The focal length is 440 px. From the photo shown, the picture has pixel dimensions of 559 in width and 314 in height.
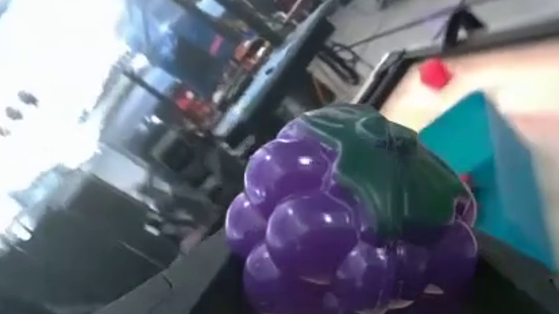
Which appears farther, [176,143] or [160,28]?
[160,28]

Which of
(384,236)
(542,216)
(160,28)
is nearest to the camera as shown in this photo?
(384,236)

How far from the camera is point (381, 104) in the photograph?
0.782 m

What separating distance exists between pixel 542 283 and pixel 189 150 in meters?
0.553

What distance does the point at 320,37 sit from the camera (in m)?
1.223

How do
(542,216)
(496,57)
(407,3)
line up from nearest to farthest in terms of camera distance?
1. (542,216)
2. (496,57)
3. (407,3)

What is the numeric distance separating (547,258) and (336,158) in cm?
28.3

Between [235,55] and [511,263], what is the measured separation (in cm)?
105.7

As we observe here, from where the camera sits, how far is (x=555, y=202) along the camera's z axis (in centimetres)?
32.9

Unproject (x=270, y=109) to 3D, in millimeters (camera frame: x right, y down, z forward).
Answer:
(-22, -127, 1180)

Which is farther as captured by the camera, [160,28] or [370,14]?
[370,14]

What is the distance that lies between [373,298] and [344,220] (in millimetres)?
13

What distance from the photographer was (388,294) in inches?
2.78

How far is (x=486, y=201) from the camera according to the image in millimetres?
394

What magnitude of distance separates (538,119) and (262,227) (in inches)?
16.14

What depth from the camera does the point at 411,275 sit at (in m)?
0.073

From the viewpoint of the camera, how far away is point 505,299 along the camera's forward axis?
71mm

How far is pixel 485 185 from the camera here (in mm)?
409

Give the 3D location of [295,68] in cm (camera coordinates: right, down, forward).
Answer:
(4.4, -24.2, 118.7)

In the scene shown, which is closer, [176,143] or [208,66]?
[176,143]

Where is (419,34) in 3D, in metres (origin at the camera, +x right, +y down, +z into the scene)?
(1.154, -1.012, 3.542)

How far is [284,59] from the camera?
1.204 meters

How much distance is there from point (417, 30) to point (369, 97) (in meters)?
3.089
